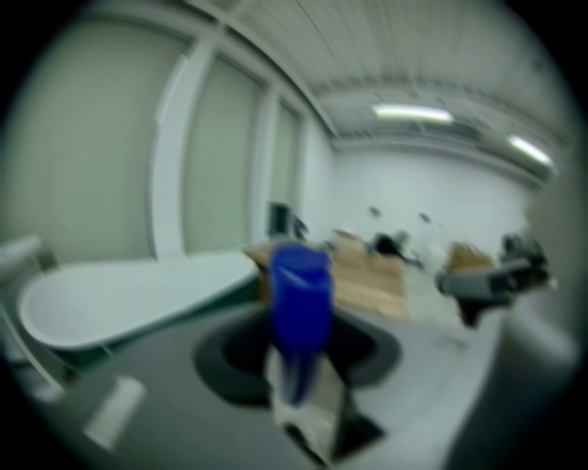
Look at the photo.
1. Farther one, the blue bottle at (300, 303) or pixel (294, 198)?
My answer is pixel (294, 198).
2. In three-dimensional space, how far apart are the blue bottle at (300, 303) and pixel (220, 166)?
The distance is about 1.43 meters.
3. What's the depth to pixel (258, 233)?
I'd estimate 1.51 meters.
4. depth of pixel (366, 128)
Maybe 2.27 meters.
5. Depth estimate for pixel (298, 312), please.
Looks like 0.07 meters.
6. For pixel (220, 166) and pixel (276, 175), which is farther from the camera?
Pixel (276, 175) is deeper.
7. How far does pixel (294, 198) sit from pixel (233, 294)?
I get 1.77 meters.
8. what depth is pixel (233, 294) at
0.62 meters, roughly.
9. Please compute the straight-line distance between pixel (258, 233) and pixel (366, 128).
Looks like 2.99 meters.
